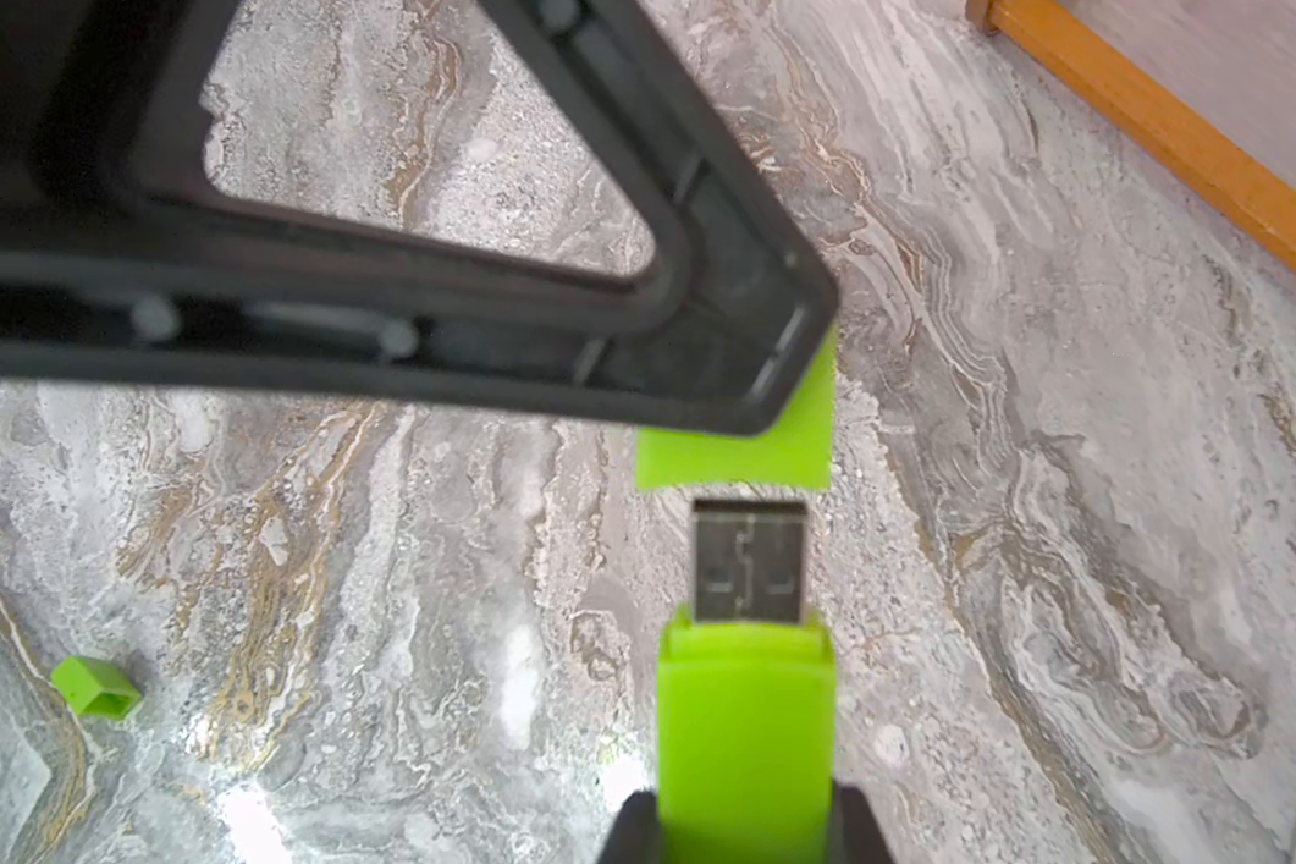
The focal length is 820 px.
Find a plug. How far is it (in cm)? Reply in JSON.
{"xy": [749, 557], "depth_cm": 8.6}
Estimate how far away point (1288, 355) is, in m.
0.294
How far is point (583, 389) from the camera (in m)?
0.066
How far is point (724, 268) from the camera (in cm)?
6.7
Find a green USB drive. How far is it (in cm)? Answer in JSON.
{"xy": [744, 716], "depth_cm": 8.6}
